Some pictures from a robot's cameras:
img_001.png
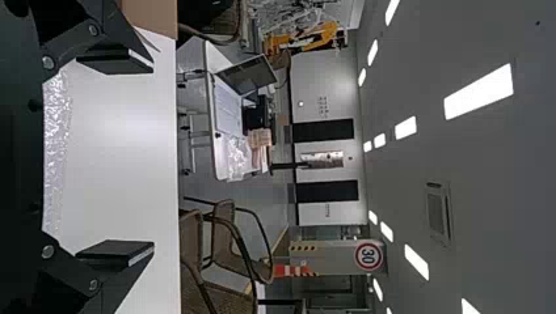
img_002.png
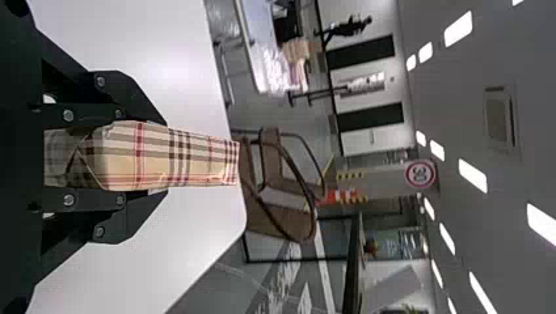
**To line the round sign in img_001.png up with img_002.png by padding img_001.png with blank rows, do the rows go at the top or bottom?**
bottom

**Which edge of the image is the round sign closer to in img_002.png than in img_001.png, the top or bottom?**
top

